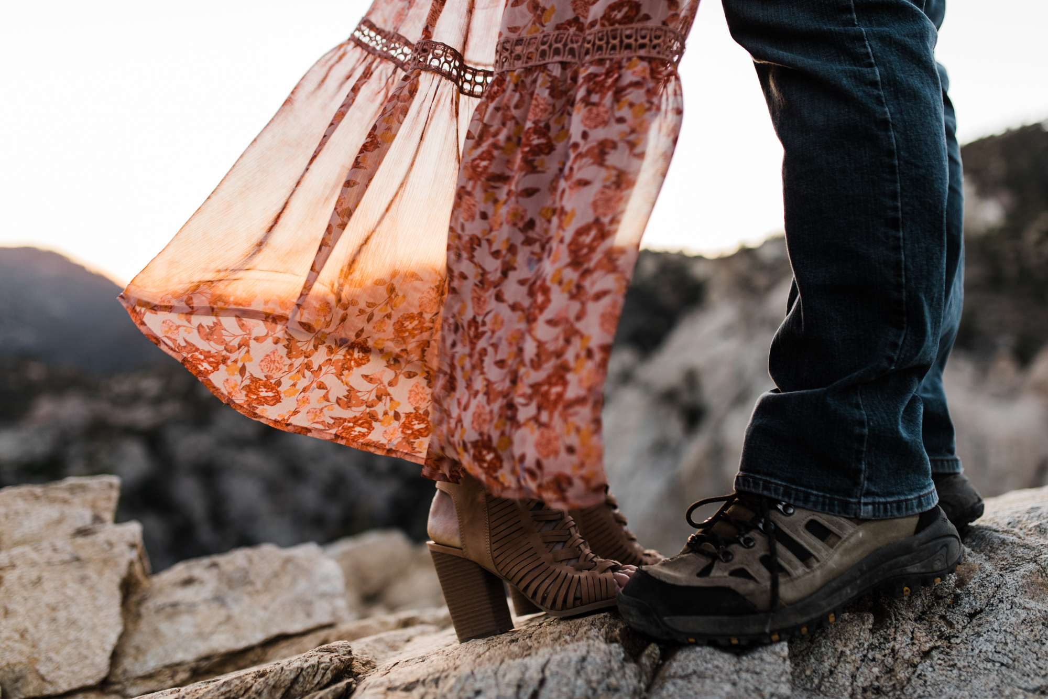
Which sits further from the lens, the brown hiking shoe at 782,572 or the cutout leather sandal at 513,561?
Farther: the cutout leather sandal
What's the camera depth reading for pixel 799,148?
Somewhere near 55.6 cm.
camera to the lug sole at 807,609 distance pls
Depth: 53.7 cm.
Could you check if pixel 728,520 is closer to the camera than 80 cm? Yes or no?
yes
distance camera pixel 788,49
About 55.3 cm from the camera.
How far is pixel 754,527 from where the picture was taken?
It's 56.9 cm away.
